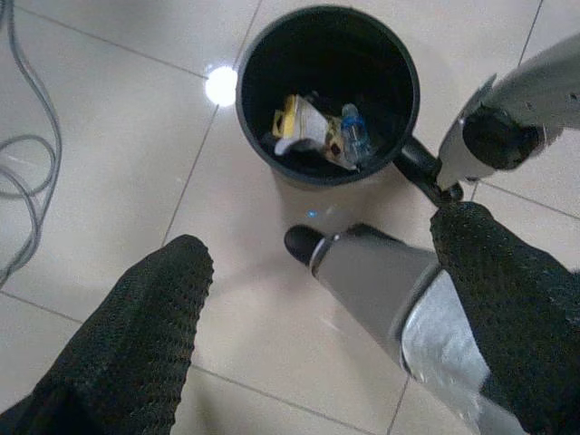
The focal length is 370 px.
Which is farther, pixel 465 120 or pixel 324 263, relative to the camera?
pixel 465 120

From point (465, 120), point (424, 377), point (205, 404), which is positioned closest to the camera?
point (424, 377)

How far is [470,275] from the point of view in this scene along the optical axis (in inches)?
3.37

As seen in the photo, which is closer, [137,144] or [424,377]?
[424,377]

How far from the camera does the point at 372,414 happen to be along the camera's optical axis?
67.4 cm

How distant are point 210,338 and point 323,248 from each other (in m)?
0.38

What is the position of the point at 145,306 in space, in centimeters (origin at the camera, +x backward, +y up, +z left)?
(-6.8, -1.6, 2.7)

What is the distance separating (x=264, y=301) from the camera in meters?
0.68

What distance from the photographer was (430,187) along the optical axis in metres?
0.67

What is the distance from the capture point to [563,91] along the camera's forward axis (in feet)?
0.98

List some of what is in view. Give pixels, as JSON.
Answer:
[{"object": "clear plastic bottle", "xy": [355, 136]}]

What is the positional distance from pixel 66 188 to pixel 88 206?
2.13 inches

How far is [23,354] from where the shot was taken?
669 millimetres

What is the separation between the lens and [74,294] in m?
0.68

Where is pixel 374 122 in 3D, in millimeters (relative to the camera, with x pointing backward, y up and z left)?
(-643, 164, -141)

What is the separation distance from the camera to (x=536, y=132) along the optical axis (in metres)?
0.37

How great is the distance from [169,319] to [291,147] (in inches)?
21.72
